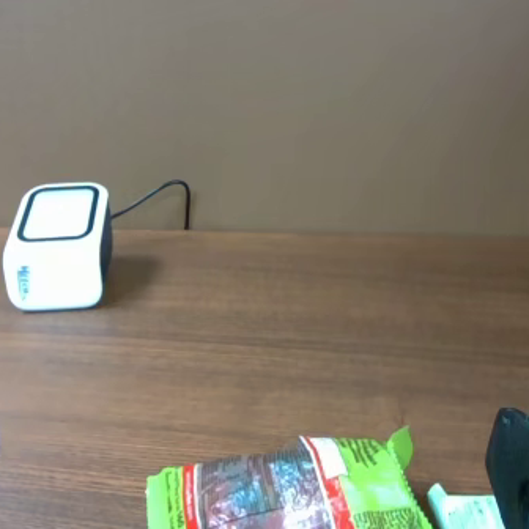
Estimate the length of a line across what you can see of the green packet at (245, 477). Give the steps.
Physical span ≈ 13.0 cm
Endpoints: (148, 477), (403, 477)
Span in pixels = 403 - 148 = 255 px
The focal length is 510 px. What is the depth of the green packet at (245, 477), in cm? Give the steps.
Distance from the camera = focal length * physical span / span in pixels = 510 * 13.0 / 255 = 26.0 cm
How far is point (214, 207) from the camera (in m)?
0.634
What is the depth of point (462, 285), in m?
0.502
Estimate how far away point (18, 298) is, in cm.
47.4
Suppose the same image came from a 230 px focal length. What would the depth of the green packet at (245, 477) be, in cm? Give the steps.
Distance from the camera = focal length * physical span / span in pixels = 230 * 13.0 / 255 = 11.7 cm
